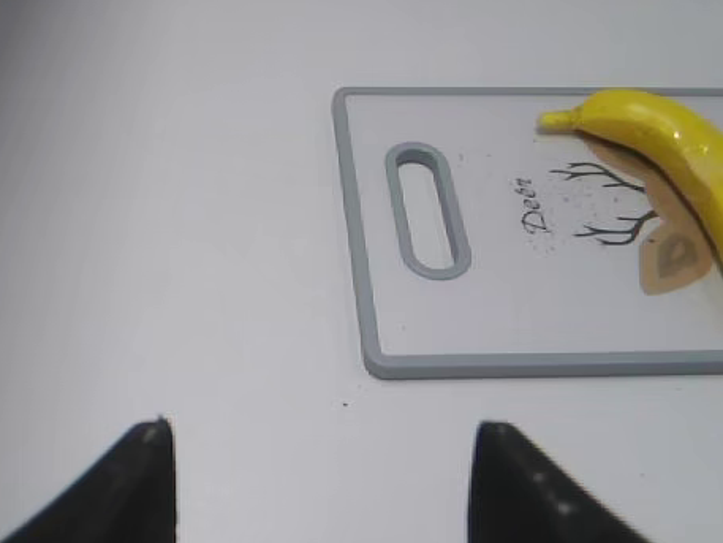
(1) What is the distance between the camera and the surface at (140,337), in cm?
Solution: approximately 39.4 centimeters
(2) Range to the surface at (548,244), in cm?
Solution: approximately 45.8 centimeters
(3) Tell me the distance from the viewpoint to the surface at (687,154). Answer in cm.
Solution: approximately 47.9 centimeters
